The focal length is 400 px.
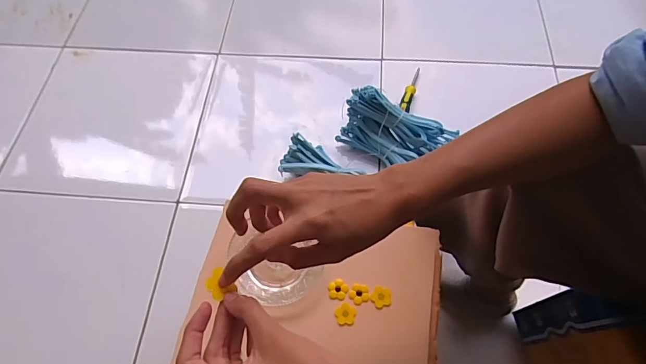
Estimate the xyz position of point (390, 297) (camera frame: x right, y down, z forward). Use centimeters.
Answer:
(7.9, 13.4, 46.5)

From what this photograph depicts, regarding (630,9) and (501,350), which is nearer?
(501,350)

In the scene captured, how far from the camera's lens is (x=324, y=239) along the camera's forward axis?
290mm

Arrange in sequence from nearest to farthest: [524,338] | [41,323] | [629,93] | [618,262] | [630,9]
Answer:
[629,93], [618,262], [524,338], [41,323], [630,9]

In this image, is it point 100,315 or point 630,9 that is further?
point 630,9

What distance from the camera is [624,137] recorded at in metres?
0.31

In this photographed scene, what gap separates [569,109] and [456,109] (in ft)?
2.01

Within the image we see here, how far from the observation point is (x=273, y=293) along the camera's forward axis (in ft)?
1.49

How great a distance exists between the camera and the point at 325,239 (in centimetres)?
29.0

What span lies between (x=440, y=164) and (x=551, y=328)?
0.37 meters

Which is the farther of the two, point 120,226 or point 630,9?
point 630,9

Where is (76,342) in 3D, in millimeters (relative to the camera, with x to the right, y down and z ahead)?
(-425, 277, 692)

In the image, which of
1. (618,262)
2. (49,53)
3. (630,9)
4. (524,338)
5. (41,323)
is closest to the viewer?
(618,262)

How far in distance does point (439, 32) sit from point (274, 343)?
1.18 m

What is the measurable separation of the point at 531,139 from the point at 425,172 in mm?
88

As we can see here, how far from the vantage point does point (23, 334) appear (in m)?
0.69

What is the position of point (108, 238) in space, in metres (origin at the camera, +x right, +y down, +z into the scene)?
(-0.411, 0.108, 0.770)

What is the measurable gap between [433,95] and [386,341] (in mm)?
610

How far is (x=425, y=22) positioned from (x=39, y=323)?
1.18 m

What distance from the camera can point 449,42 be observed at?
48.95 inches

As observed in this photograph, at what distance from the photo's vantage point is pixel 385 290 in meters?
0.47

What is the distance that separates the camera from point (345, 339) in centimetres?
44.8

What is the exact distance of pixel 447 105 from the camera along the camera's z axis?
90.6cm
